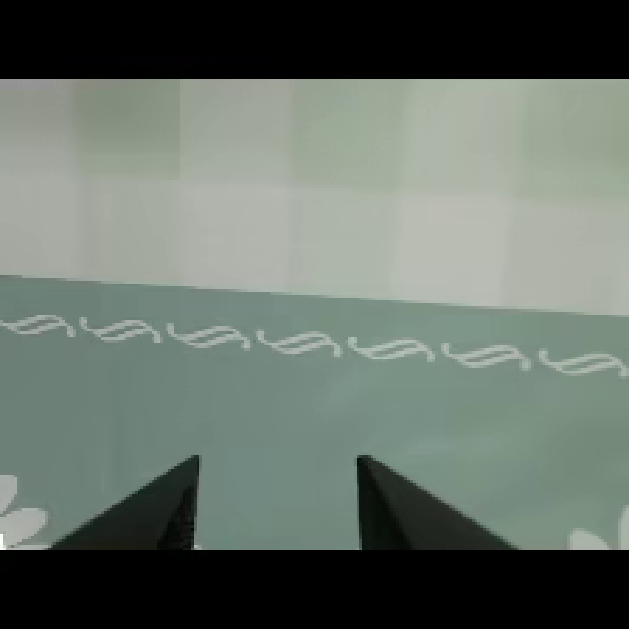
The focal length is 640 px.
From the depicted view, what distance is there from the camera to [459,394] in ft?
0.86

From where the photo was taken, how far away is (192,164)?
0.809 ft

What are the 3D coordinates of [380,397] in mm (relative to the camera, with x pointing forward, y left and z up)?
(266, -44, -20)

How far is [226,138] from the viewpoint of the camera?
243mm

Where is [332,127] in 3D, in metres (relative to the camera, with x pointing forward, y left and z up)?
(0.239, -0.022, 0.082)

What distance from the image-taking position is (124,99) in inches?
9.53

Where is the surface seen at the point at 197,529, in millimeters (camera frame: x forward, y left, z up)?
(292, 34, -82)

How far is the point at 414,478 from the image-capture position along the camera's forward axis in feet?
0.90

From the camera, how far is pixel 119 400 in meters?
0.28

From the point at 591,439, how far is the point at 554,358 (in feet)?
0.13

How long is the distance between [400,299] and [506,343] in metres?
0.05

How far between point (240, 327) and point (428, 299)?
7.6 cm

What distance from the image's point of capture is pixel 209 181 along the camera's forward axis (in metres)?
0.25

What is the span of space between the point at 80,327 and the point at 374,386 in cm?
12.5

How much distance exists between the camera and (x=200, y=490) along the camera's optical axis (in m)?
0.29

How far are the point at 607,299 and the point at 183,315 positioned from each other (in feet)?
0.54

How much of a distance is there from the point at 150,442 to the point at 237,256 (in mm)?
91

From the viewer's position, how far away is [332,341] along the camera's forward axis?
26.1 cm
